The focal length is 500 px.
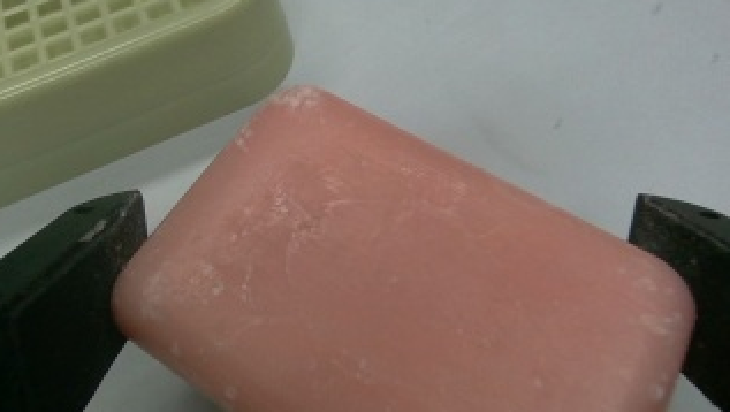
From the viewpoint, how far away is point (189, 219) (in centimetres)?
7.2

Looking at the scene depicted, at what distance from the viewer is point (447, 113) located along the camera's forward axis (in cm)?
13.9

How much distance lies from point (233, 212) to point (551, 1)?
0.427ft

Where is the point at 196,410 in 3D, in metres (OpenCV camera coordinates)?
(-0.037, 0.045, 0.109)

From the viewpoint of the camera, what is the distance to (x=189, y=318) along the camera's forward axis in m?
0.066

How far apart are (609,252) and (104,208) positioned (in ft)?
0.250

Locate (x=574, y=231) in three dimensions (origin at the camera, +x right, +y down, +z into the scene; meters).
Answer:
(0.029, 0.003, 0.071)

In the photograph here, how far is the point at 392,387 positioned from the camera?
0.062 m

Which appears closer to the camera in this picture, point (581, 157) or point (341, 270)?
point (341, 270)

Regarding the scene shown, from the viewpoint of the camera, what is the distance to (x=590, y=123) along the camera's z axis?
0.448ft

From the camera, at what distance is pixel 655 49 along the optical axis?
0.479 feet

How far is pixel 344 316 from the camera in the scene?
66 mm

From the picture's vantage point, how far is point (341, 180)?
0.073 metres

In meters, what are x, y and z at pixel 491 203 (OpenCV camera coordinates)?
(0.018, 0.000, 0.072)

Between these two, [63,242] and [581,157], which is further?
[581,157]

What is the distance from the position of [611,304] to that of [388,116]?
8.5 cm

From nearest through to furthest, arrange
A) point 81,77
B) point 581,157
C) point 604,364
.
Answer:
point 604,364, point 81,77, point 581,157

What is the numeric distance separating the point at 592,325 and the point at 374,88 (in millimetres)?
95

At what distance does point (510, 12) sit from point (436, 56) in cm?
2.9

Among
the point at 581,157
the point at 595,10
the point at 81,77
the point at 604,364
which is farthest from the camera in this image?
the point at 595,10

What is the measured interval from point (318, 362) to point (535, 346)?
2.7cm

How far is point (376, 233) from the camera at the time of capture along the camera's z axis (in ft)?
0.231

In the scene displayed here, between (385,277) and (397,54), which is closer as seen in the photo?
(385,277)
